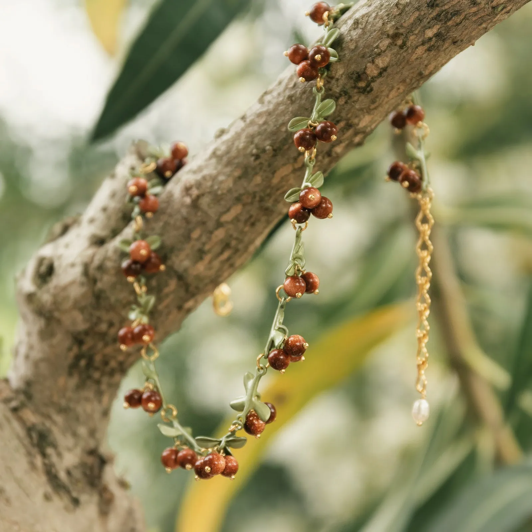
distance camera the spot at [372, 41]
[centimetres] Maybe 18.6 cm.
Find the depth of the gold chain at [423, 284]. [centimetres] 21.4 cm from the camera.
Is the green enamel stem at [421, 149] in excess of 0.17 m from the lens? Yes.
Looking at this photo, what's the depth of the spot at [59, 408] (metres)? The spot at [59, 408] sits about 0.222 m away.
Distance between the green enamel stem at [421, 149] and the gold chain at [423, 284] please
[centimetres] Close to 3.3 cm.
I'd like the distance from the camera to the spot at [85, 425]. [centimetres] I'd say 22.5 cm.
